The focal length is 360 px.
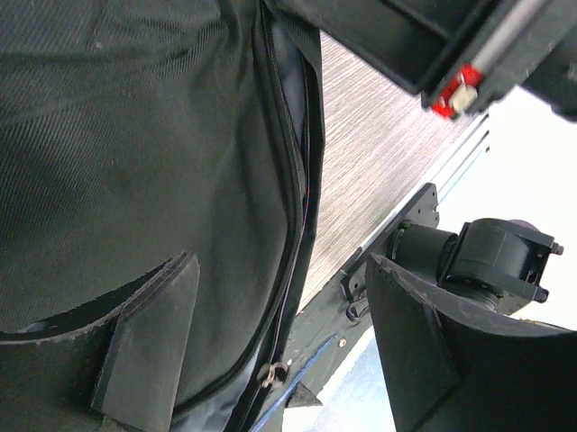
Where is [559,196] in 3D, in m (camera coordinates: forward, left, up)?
(0.570, -0.440, 0.035)

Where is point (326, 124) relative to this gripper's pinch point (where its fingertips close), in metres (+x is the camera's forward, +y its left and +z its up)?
(0.157, -0.036, 0.099)

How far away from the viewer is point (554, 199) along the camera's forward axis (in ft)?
1.89

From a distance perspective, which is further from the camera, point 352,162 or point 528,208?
point 528,208

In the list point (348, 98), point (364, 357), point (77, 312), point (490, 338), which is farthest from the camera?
point (364, 357)

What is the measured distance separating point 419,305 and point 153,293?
0.237ft

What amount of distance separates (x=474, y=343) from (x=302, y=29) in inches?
6.52

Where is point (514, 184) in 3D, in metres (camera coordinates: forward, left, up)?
(0.603, -0.387, 0.057)

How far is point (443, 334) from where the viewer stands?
3.05 inches

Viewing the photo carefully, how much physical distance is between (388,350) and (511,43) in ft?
0.36

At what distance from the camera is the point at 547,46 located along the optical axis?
11.5cm

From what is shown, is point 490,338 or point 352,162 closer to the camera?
point 490,338

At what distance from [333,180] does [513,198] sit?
0.46 metres

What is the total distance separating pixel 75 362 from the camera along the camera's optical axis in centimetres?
6.2

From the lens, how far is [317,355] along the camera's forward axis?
359 mm

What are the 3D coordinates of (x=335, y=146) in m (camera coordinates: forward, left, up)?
(0.321, -0.042, 0.065)

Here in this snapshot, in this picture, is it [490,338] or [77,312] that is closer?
[490,338]

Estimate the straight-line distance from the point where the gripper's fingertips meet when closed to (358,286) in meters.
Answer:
0.25

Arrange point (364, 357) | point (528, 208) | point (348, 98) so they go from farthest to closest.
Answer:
point (528, 208), point (364, 357), point (348, 98)

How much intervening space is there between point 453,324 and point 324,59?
26.3 centimetres

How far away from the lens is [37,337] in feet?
0.20

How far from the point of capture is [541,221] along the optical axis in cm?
60.0

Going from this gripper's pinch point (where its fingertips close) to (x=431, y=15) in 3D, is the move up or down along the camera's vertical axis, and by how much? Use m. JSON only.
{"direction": "up", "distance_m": 0.095}

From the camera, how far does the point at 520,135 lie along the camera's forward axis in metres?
0.55

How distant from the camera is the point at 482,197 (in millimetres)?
628

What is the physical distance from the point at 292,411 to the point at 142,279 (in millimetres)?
295

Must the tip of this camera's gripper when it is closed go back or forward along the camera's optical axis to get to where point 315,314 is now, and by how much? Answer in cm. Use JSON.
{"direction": "forward", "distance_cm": 19.8}
